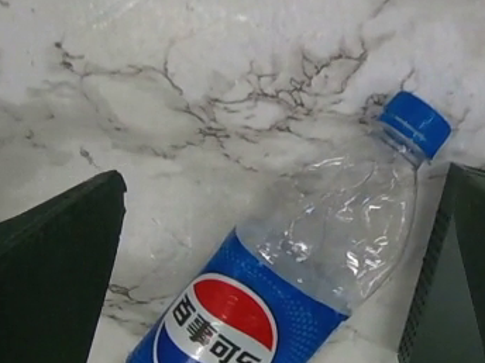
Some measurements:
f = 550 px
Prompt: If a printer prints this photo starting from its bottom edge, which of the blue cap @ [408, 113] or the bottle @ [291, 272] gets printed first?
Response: the bottle

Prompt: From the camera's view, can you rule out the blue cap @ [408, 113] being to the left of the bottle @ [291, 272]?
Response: yes

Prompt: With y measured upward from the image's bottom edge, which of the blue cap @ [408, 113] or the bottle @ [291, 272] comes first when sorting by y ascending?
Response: the bottle

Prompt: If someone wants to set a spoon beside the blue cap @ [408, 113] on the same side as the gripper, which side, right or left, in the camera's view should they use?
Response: left

